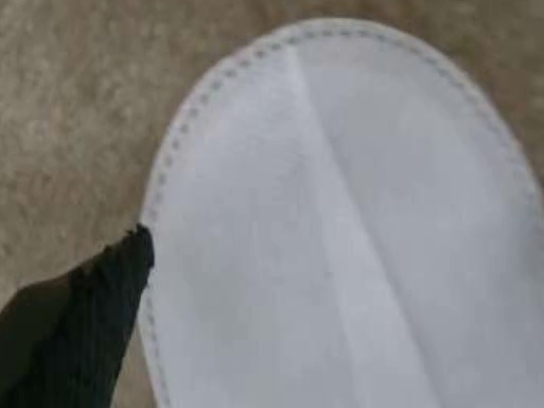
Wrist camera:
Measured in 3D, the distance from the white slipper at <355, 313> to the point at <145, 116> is 6.6 centimetres.
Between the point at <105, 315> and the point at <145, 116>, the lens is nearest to the point at <105, 315>.
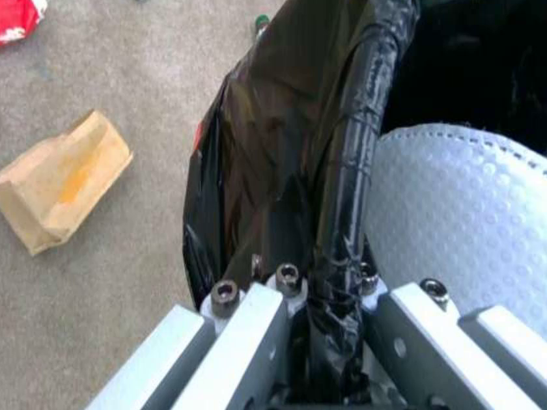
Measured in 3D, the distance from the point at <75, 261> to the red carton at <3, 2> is 30.0 centimetres.
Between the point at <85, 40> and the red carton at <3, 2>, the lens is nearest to the red carton at <3, 2>.
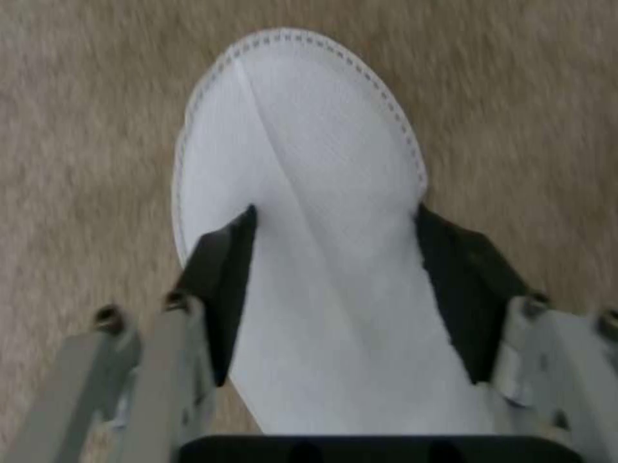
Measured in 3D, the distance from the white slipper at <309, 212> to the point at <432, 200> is 5.0 centimetres.
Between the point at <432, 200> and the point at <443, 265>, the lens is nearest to the point at <443, 265>.
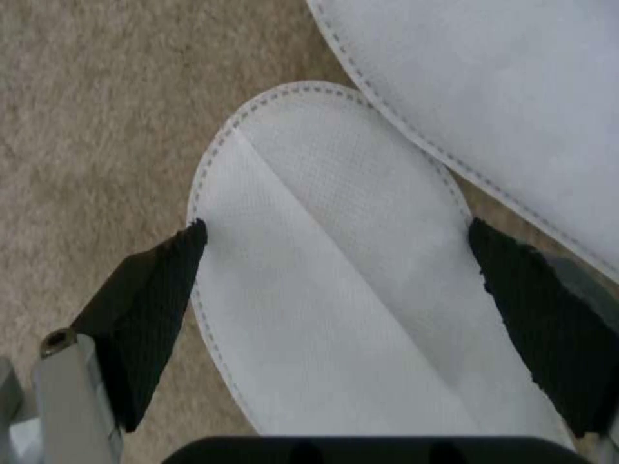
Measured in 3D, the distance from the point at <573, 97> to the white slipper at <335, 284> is 9.3 centimetres.
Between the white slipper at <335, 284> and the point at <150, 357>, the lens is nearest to the point at <150, 357>.
